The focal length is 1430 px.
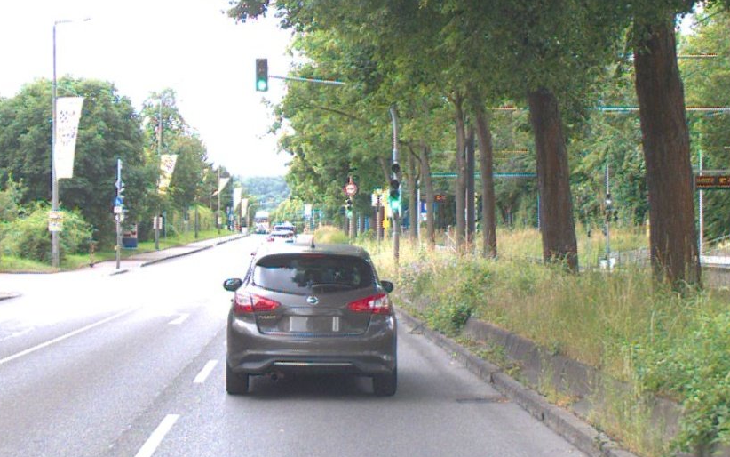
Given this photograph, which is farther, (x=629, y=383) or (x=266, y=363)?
(x=266, y=363)

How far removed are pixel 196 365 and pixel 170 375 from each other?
52.4 inches

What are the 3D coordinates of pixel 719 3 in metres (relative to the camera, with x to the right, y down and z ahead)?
(3.75, -2.27, 15.23)

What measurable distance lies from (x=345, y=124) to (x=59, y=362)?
3979 cm

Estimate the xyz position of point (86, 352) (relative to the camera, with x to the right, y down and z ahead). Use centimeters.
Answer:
(-388, 164, 1990)

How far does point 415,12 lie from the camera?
26.6 meters

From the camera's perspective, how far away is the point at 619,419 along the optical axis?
34.9 ft

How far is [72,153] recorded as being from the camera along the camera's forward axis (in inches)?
2575

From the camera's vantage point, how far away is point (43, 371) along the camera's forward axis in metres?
17.1

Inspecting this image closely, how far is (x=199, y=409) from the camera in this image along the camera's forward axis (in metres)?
13.3

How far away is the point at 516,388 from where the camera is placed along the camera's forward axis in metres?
14.8

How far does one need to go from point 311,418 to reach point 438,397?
265 centimetres

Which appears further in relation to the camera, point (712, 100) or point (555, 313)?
point (712, 100)

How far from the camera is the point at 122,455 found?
10.4 m

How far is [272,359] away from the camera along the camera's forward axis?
1383 cm

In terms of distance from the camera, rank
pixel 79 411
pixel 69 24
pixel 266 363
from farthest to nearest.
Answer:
pixel 69 24
pixel 266 363
pixel 79 411

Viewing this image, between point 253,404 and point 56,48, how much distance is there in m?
54.6

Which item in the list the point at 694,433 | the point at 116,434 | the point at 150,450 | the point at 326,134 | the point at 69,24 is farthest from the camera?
the point at 69,24

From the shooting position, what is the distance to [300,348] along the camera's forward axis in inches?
544

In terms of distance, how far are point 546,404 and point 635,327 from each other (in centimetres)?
103

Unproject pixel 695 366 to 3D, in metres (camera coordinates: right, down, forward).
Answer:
(2.26, 0.91, 9.86)

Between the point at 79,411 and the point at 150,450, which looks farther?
the point at 79,411

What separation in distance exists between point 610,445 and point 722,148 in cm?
5373
